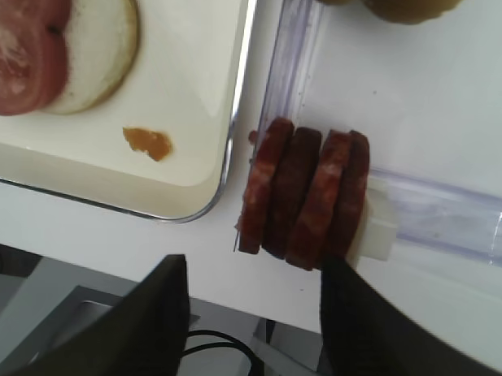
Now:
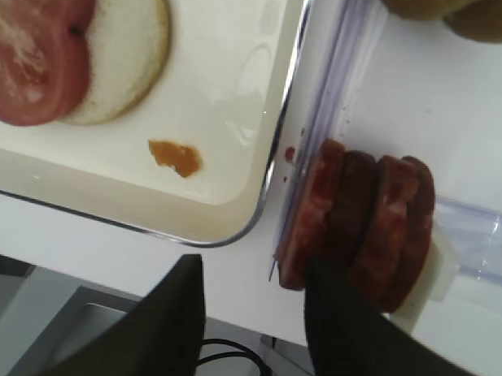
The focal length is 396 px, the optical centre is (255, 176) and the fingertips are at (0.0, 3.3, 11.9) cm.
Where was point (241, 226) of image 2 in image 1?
[206, 203]
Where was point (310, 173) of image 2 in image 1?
[259, 145]
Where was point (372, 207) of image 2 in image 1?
[312, 172]
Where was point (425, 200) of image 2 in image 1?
[359, 163]
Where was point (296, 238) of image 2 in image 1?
[245, 201]
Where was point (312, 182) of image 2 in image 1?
[258, 151]
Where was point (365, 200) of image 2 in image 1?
[305, 165]
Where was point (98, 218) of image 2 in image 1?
[81, 199]
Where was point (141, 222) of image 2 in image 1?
[121, 203]
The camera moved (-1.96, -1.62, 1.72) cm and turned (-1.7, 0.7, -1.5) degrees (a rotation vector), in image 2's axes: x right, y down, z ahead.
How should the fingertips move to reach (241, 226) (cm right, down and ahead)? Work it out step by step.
In image 1: (206, 203)
Lens distortion: small
With the camera's turn undone = (206, 203) rotated by (1.7, -0.7, 1.5) degrees = (201, 190)
Disparity in x = 201 - 241 = -40 px
Pixels from centre = 201 - 255 = -54 px
Depth = (focal length × move right - pixels from centre × move ahead) / disparity = (396 × (-1.96) - (-54) × 1.72) / (-40) = (-776.16 - (-92.88)) / (-40) = -683.28 / (-40) = 17.1 cm
Right of the camera = (x - centre x) × depth / focal length = (241 - 255) × 17.1 / 396 = -0.6 cm
Down from the camera = (y - centre y) × depth / focal length = (226 - 176) × 17.1 / 396 = 2.2 cm
Offset = (right, down, depth) - fingertips = (-0.6, 2.2, 17.1) - (0.0, 3.3, 11.9) = (-0.6, -1.1, 5.2) cm
If I closed now, would that point be between the fingertips? no
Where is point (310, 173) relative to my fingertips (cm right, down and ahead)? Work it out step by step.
In image 1: (259, 145)
Lens distortion: small
With the camera's turn undone = (259, 145) rotated by (1.7, -0.7, 1.5) degrees = (255, 133)
Disparity in x = 255 - 310 = -55 px
Pixels from centre = 255 - 255 = 0 px
Depth = (focal length × move right - pixels from centre × move ahead) / disparity = (396 × (-1.96) - 0 × 1.72) / (-55) = (-776.16 - 0) / (-55) = -776.16 / (-55) = 14.1 cm
Right of the camera = (x - centre x) × depth / focal length = (310 - 255) × 14.1 / 396 = 2.0 cm
Down from the camera = (y - centre y) × depth / focal length = (173 - 176) × 14.1 / 396 = -0.1 cm
Offset = (right, down, depth) - fingertips = (2.0, -0.1, 14.1) - (0.0, 3.3, 11.9) = (2.0, -3.4, 2.2) cm
If I closed now, would that point be between the fingertips? no
